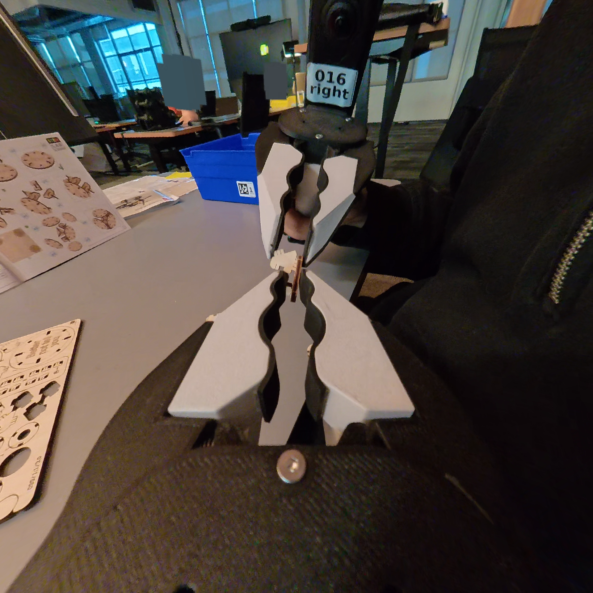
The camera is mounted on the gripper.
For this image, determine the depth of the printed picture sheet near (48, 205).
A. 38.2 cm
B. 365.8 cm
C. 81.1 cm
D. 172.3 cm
A

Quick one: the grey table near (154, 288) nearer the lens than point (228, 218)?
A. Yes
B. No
A

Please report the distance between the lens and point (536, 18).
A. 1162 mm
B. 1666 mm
B

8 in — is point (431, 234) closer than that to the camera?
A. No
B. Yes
A

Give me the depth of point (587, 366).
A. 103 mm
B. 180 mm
A

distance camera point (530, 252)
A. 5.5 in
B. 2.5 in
A

